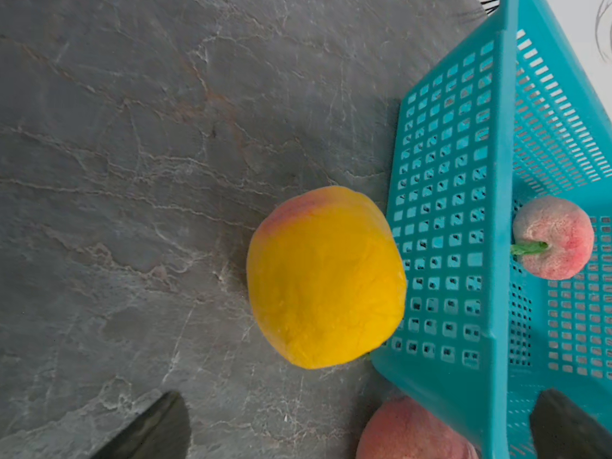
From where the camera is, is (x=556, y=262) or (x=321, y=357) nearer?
(x=321, y=357)

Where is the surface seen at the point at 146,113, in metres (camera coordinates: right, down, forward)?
(-0.069, -0.048, 0.170)

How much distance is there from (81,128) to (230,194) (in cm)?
6.5

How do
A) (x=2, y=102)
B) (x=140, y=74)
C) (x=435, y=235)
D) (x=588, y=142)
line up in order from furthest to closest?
(x=588, y=142)
(x=435, y=235)
(x=140, y=74)
(x=2, y=102)

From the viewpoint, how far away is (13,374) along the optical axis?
144 mm

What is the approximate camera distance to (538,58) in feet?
0.768

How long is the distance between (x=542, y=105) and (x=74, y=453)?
13.90 inches

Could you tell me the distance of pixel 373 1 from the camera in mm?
265

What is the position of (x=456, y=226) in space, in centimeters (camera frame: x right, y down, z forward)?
(7.8, -0.1, 18.1)

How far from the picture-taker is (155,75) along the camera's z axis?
17.2 centimetres

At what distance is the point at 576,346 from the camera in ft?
1.236

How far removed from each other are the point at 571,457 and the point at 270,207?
161 millimetres

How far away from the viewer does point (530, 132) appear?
30.7cm

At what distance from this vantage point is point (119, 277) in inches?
6.40

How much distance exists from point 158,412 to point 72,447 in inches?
3.33

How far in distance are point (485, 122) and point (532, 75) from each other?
12.4cm

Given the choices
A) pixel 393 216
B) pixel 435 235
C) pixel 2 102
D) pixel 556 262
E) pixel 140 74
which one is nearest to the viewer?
pixel 2 102

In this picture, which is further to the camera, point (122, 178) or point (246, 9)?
point (246, 9)

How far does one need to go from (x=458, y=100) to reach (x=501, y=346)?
0.424 feet

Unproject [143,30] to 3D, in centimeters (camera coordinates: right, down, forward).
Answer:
(-7.1, -8.4, 17.0)

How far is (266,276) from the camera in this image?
0.499 ft

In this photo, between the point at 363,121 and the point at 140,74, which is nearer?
the point at 140,74

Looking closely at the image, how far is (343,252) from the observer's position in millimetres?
143
